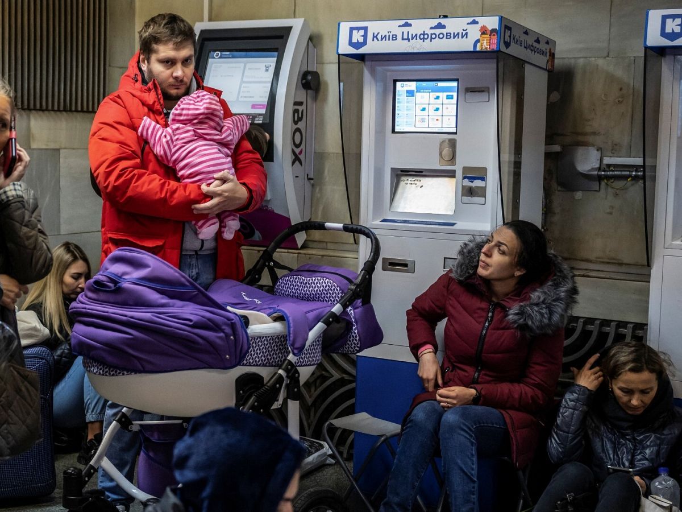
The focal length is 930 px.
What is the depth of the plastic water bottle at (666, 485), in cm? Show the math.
Endpoints: (659, 467), (677, 508)
Physical size ≈ 15.0 cm
Apparent size = √((677 − 659)² + (508 − 467)²) = 45 px
Distance from the camera = focal length × physical size / apparent size = 930 × 15.0 / 45 = 310.0 cm
